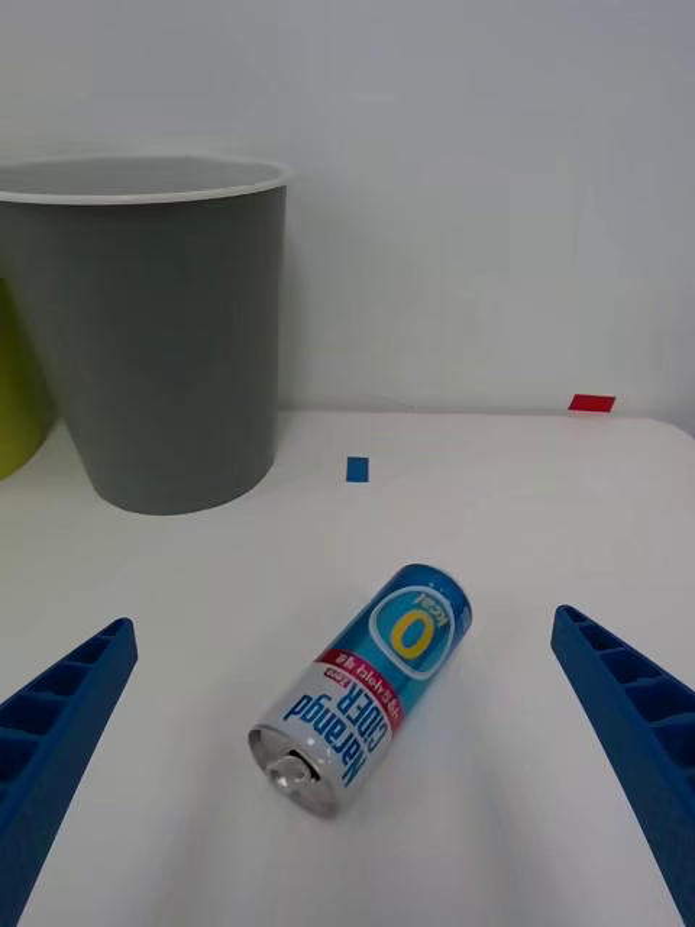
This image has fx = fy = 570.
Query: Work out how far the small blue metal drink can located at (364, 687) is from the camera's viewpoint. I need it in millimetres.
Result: 261 millimetres.
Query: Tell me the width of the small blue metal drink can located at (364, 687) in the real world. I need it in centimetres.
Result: The small blue metal drink can located at (364, 687): about 4.9 centimetres.
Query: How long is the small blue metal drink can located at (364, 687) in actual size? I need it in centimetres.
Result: close to 13.8 centimetres
